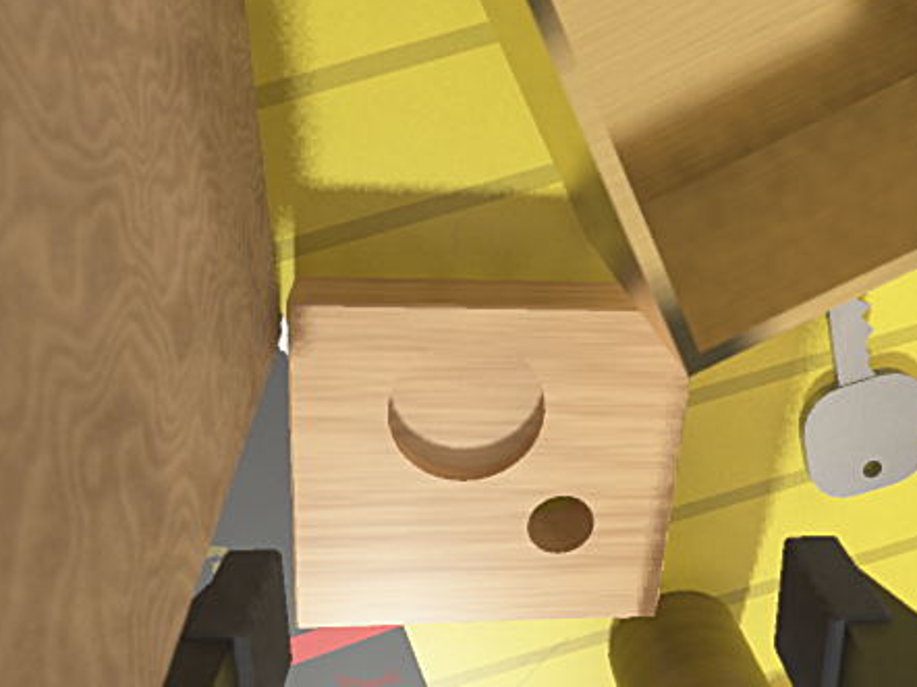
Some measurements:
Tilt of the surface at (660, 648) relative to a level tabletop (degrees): 90
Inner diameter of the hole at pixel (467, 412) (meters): 0.03
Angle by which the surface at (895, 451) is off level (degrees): 0
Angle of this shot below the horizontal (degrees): 67
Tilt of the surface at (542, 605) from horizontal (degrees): 0
